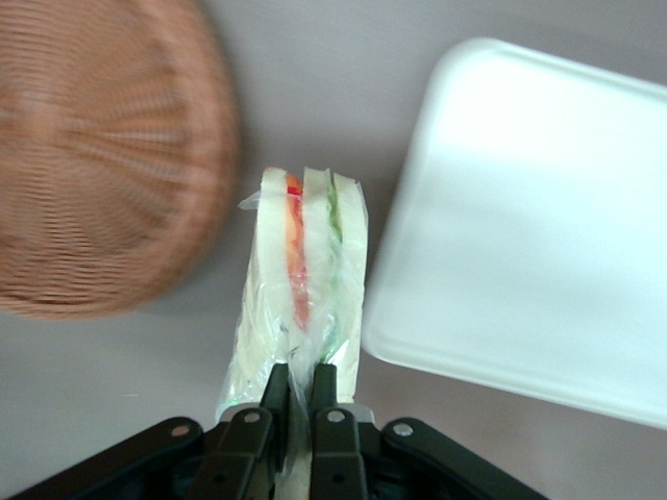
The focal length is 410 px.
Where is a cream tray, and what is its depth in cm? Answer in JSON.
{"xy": [542, 207], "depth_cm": 30.9}
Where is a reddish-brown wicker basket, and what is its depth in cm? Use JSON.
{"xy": [93, 157], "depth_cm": 30.5}
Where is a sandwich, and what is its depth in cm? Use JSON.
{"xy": [302, 280], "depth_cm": 14.8}
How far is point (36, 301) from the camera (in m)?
0.316
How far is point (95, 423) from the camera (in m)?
0.435
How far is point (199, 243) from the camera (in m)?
0.286
